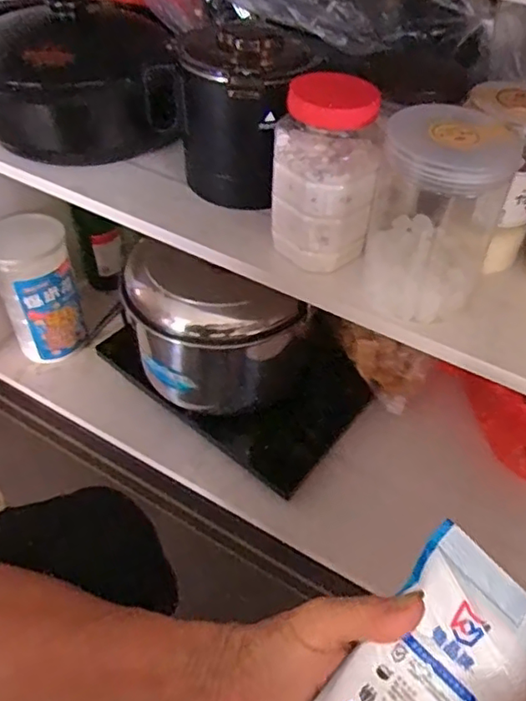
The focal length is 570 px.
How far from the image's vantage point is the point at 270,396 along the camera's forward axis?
78.5 centimetres

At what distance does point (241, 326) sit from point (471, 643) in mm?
421

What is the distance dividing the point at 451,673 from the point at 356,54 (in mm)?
527

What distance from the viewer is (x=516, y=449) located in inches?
28.83

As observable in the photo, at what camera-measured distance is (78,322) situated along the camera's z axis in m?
0.88

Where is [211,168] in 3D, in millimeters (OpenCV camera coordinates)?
(-52, -184, 563)

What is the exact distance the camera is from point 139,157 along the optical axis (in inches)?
24.61

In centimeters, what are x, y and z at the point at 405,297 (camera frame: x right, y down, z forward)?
(11.6, -4.4, 45.5)

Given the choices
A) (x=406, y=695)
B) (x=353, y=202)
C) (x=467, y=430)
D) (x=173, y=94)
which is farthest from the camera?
(x=467, y=430)

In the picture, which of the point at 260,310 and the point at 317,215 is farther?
the point at 260,310

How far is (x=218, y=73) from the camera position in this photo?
478 mm

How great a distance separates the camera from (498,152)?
37.8 centimetres

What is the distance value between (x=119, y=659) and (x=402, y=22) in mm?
576

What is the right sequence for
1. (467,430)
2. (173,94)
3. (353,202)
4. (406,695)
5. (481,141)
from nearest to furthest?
(406,695), (481,141), (353,202), (173,94), (467,430)

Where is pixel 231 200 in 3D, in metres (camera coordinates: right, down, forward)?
(-0.031, -0.153, 0.570)

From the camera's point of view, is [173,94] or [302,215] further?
[173,94]

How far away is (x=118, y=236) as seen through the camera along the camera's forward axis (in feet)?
3.04

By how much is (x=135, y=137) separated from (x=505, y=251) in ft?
1.26

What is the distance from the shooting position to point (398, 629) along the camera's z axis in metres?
0.26

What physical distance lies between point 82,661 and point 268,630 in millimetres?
98

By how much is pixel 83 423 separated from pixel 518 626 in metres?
0.67

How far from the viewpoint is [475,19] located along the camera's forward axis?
0.52 metres

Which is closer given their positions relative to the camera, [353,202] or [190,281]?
[353,202]
